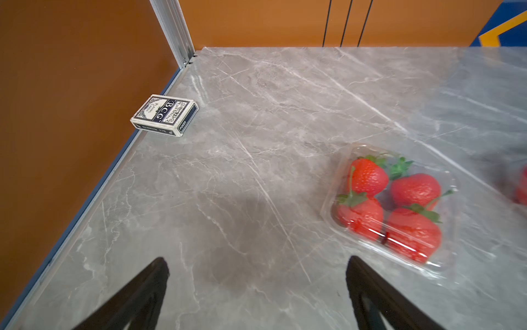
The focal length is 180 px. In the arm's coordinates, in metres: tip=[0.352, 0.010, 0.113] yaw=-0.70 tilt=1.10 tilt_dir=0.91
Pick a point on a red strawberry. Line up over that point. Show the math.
Red strawberry: at (418, 188)
Going straight down, the gripper lands at: (267, 285)
Gap right in the image ≈ 0.146 m
Gap up in the image ≈ 0.068 m
Image right, in the arm's axes = (cos(yaw), sin(yaw)) = (cos(-0.70), sin(-0.70)) = (0.765, -0.644)
Image up, in the arm's axes = (-sin(yaw), cos(yaw)) = (0.644, 0.765)
Move = gap right × image right + gap up × image up = 0.146 × (0.765, -0.644) + 0.068 × (0.644, 0.765) = (0.155, -0.042) m
New position = tip + move = (0.352, 0.010) + (0.155, -0.042) = (0.507, -0.032) m
Length of the move = √(0.155² + (-0.042)²) = 0.161 m
Already lined up (within 0.02 m)? 0.161 ≥ 0.02, so no
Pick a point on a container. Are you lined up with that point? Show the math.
Container: at (396, 228)
Going straight down, the gripper lands at: (267, 285)
Gap right in the image ≈ 0.111 m
Gap up in the image ≈ 0.034 m
Image right, in the arm's axes = (cos(yaw), sin(yaw)) = (cos(-0.70), sin(-0.70)) = (0.765, -0.644)
Image up, in the arm's axes = (-sin(yaw), cos(yaw)) = (0.644, 0.765)
Move = gap right × image right + gap up × image up = 0.111 × (0.765, -0.644) + 0.034 × (0.644, 0.765) = (0.107, -0.045) m
New position = tip + move = (0.352, 0.010) + (0.107, -0.045) = (0.459, -0.035) m
Length of the move = √(0.107² + (-0.045)²) = 0.116 m
Lined up (within 0.02 m)? 0.116 ≥ 0.02, so no
